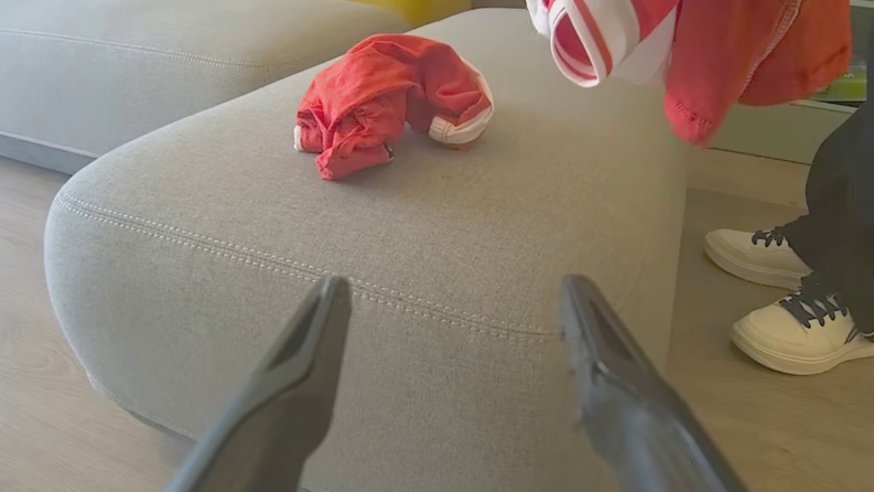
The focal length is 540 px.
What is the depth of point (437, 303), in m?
0.377
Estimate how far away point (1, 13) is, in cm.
106.7
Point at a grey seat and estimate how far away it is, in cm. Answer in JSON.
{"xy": [49, 65], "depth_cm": 99.1}
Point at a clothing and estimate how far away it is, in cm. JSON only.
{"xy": [401, 79], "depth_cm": 44.8}
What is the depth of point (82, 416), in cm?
68.2
